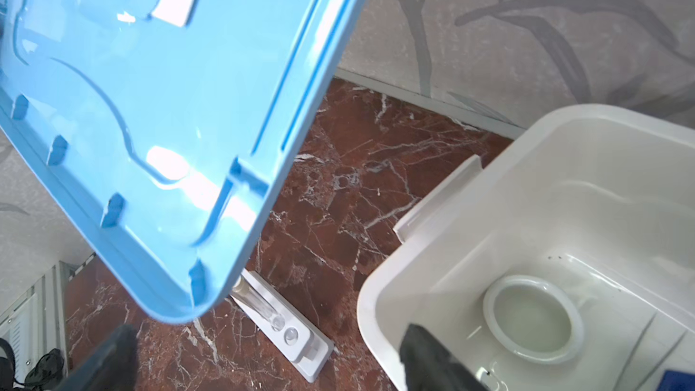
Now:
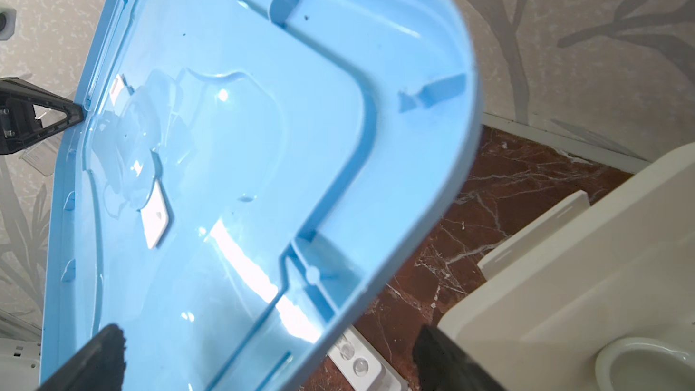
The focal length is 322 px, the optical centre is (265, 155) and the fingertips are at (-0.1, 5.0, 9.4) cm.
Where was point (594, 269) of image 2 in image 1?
[485, 223]
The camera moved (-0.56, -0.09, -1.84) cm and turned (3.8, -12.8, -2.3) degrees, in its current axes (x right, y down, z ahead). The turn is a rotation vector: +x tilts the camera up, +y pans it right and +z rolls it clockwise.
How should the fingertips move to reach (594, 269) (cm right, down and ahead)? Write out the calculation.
In image 1: (485, 223)
Lens distortion: small
Without the rotation = (485, 223) rotated by (-3.8, 12.8, 2.3) degrees = (614, 276)
Disparity in x = 614 − 594 = 20 px
Pixels from centre = 614 − 265 = 349 px
Depth = (focal length × move right − pixels from centre × move ahead) ÷ disparity = (322 × (-0.56) − 349 × (-1.84)) ÷ 20 = (-180.32 − (-642.16)) ÷ 20 = 461.84 ÷ 20 = 23.1 cm
Right of the camera ≈ 23.7 cm
Down from the camera ≈ 7.7 cm
Offset = (right, down, depth) − fingertips = (23.7, 7.7, 23.1) − (-0.1, 5.0, 9.4) = (23.8, 2.7, 13.7) cm
Between the fingers? no
